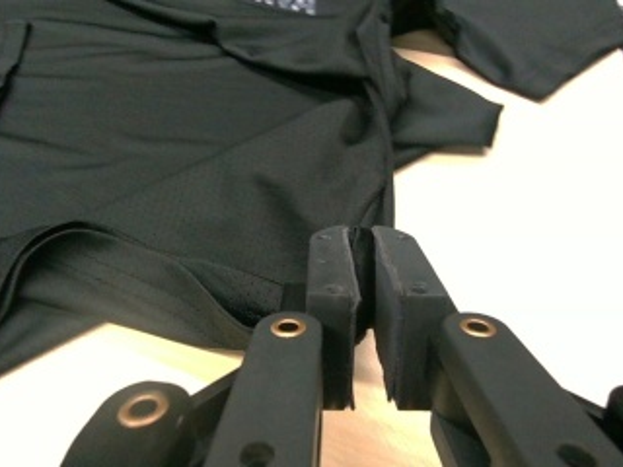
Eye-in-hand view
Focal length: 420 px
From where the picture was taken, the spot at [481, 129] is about 0.191m away.
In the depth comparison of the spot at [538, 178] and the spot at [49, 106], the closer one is the spot at [538, 178].
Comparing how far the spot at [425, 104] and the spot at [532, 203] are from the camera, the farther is the spot at [425, 104].
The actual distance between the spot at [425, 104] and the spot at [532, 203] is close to 0.070m.
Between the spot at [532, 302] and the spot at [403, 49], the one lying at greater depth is the spot at [403, 49].
